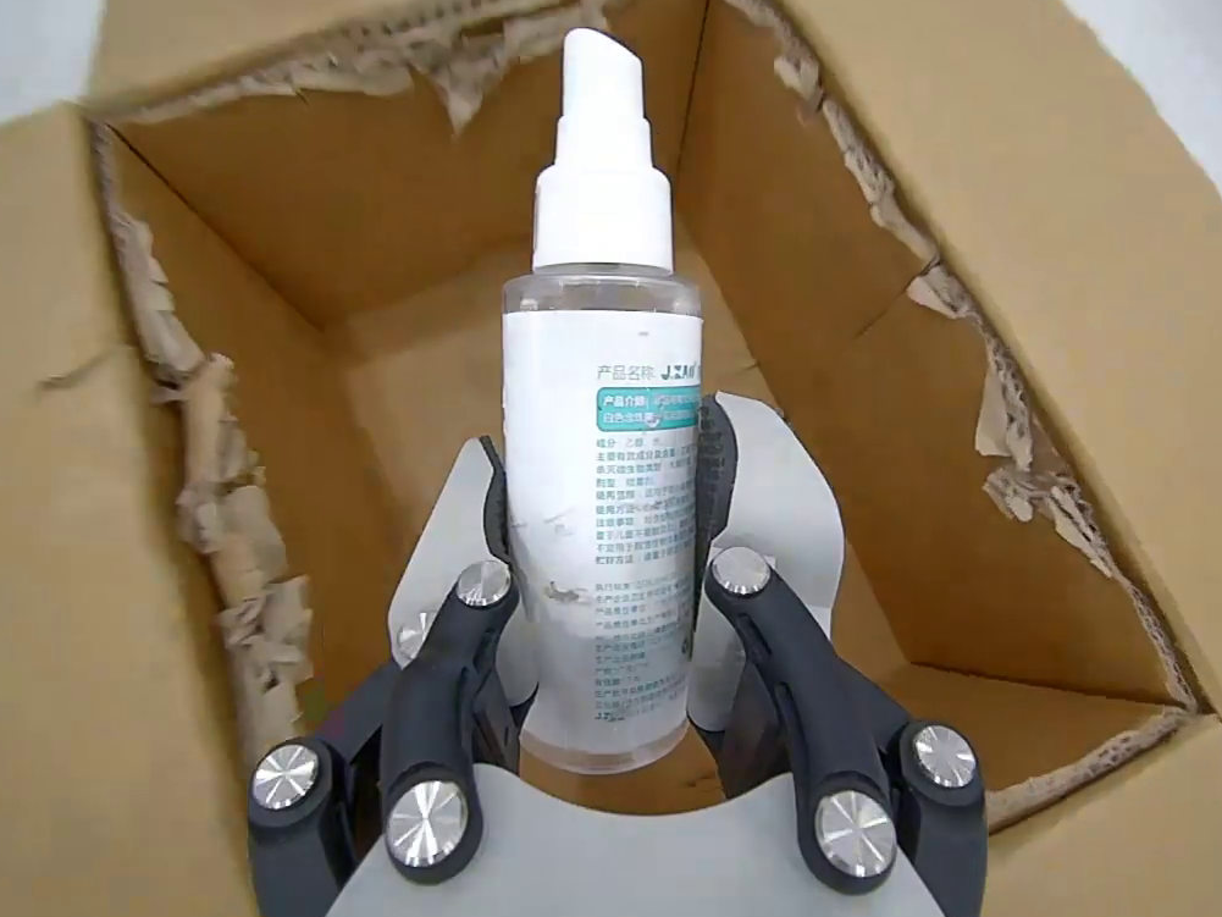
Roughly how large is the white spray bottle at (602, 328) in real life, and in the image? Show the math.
True size ≈ 14.8 cm
Endpoints: (602, 34), (602, 772)
Size in pixels = 772 - 34 = 738 px
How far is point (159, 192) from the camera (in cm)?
19.6
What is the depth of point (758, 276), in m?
0.292
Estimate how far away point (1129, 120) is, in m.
0.199
